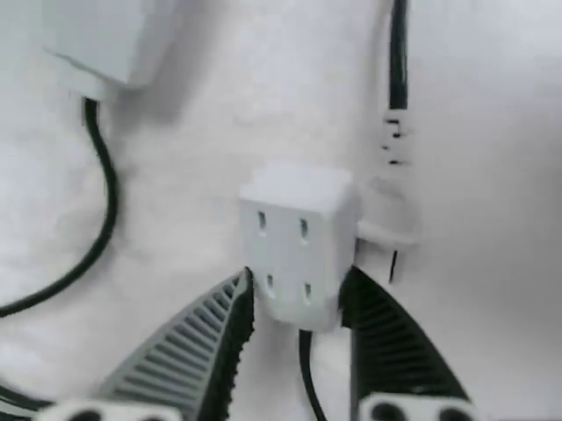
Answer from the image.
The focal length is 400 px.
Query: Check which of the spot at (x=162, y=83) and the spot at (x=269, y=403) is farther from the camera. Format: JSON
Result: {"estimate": "spot at (x=269, y=403)"}
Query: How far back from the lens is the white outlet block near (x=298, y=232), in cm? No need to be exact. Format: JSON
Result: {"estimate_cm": 11}
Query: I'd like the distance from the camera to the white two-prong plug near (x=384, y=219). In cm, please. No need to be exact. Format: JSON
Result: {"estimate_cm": 12}
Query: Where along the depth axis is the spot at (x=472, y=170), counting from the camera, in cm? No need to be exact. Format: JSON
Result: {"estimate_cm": 12}
